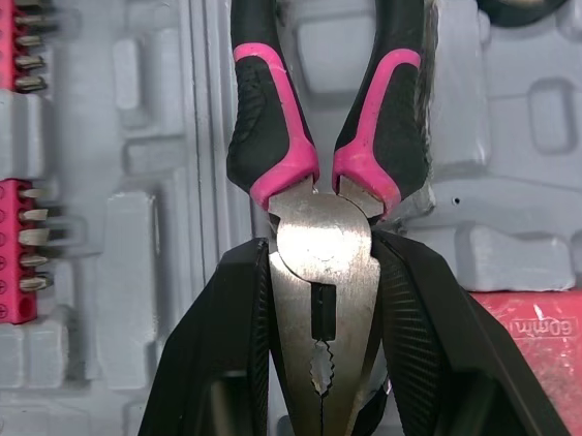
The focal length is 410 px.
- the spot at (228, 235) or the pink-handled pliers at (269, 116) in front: pink-handled pliers at (269, 116)
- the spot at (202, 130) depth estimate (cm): 12.9
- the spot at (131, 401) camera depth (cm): 13.0
